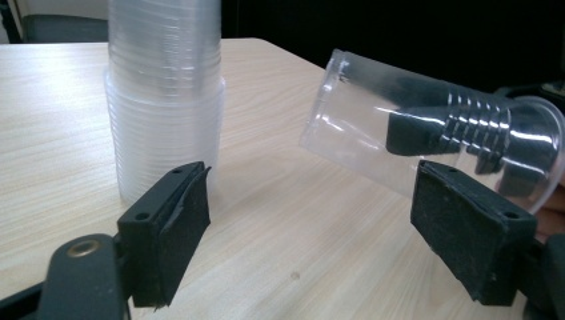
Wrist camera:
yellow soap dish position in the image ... Yellow soap dish not found.
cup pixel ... (413, 126)
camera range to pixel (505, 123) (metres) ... 0.132
